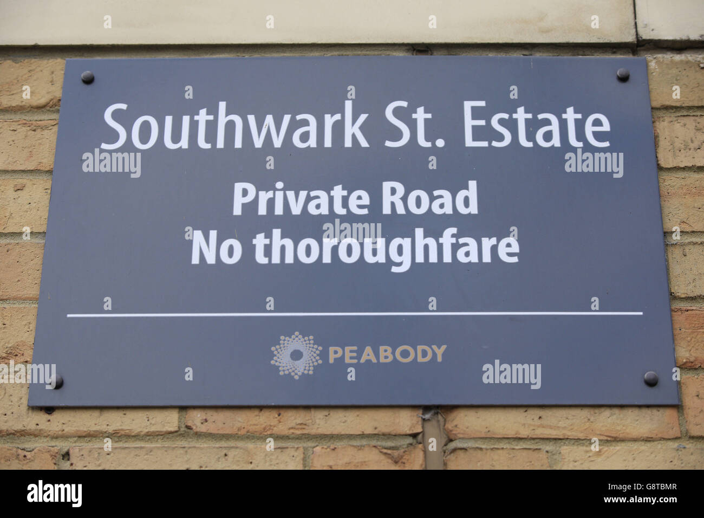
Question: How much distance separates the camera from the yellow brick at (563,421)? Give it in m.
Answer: 0.733

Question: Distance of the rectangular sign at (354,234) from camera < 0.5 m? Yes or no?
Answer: No

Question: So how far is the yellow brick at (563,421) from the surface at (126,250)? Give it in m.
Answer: 0.441

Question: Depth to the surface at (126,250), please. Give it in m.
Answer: 0.768

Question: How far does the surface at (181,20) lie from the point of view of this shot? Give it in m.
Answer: 0.833

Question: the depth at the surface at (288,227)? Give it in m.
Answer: 0.768

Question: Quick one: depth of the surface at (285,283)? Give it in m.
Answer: 0.755

